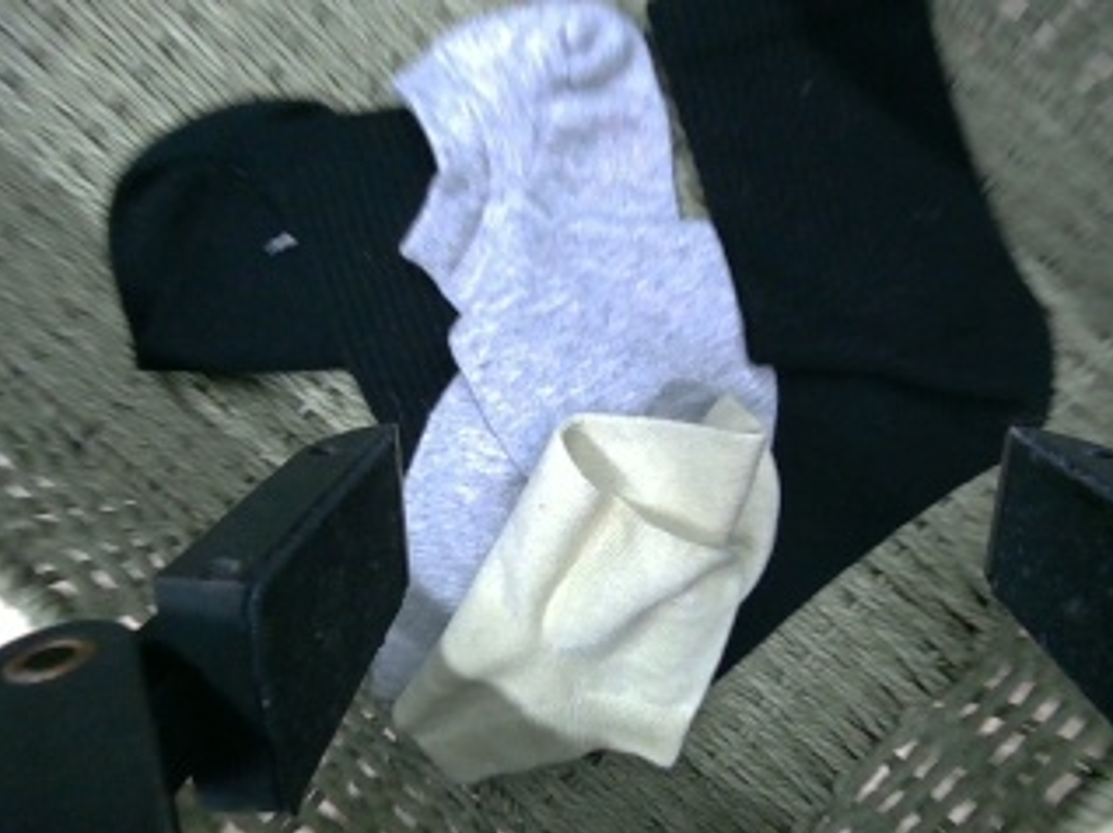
- I'd like to know the width of the object at pixel (607,593).
- 62 mm
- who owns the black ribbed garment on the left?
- Can't tell from the photo who owns it.
- From where this photo was taken, how far away is the object at pixel (607,593)?
- 172 mm
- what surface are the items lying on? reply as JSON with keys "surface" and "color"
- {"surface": "woven, textured material", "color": "greenish-tan"}
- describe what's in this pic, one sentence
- A gripper's two black jaws are open around a small pile of black, light grey and cream knit garments that look like socks, lying on a woven surface.
